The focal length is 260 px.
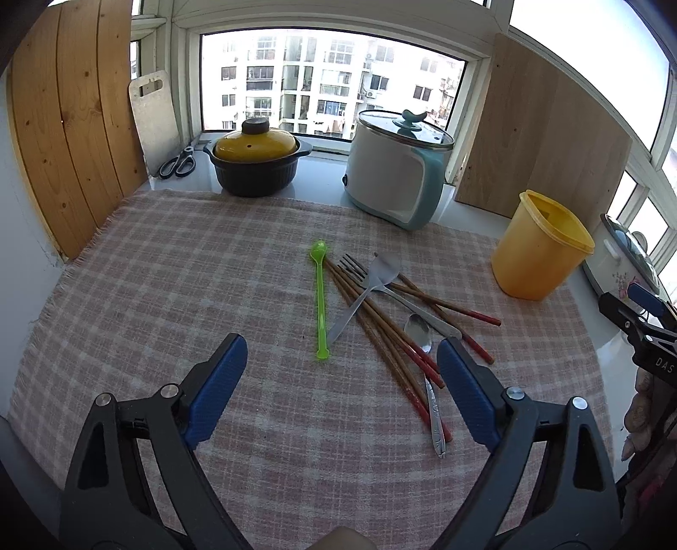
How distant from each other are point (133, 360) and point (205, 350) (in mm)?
90

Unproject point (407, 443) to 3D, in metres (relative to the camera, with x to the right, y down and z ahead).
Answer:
(0.064, 0.165, 0.199)

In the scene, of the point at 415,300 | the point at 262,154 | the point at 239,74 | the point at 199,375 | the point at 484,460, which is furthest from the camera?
the point at 239,74

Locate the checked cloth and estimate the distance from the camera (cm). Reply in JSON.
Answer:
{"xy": [169, 287], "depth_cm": 27.5}

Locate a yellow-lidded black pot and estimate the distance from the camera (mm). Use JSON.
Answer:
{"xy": [256, 163], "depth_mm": 358}

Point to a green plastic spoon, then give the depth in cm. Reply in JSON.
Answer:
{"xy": [321, 300], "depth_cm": 29.4}

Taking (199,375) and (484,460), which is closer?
(199,375)

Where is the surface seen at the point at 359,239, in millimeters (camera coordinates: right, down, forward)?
(29, -41, 382)

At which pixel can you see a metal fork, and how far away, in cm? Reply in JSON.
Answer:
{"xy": [414, 306], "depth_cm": 30.5}

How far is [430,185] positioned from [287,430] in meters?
0.33

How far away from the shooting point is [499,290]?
0.35 meters

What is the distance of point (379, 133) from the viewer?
0.33 meters

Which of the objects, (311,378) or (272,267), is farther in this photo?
(272,267)

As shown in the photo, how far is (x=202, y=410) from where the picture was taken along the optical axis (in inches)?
2.55

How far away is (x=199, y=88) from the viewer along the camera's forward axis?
48.2 centimetres

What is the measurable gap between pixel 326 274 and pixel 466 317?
19.2cm

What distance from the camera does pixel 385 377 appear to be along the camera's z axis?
0.806ft

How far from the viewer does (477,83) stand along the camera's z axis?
0.40 metres

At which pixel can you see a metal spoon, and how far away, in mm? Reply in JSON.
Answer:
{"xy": [433, 411], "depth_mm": 217}

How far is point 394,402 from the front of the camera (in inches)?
8.96

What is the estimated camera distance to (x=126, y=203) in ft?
1.21

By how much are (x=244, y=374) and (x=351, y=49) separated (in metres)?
0.63
